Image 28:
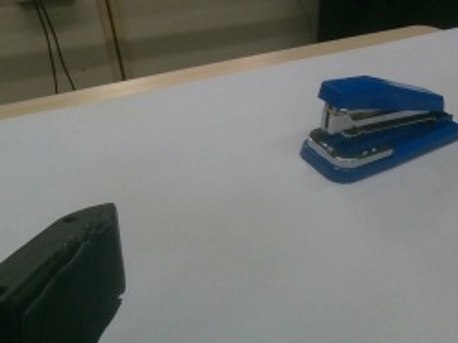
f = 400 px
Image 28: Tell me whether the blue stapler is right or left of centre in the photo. right
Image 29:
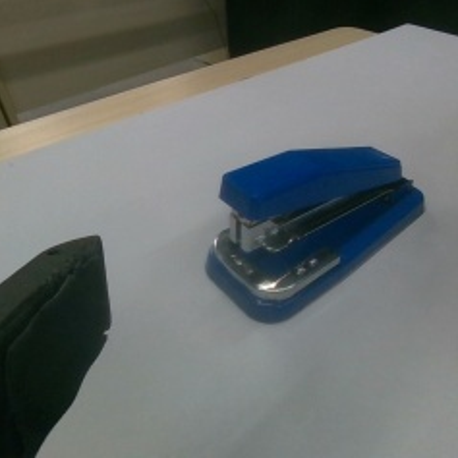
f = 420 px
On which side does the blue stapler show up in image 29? right
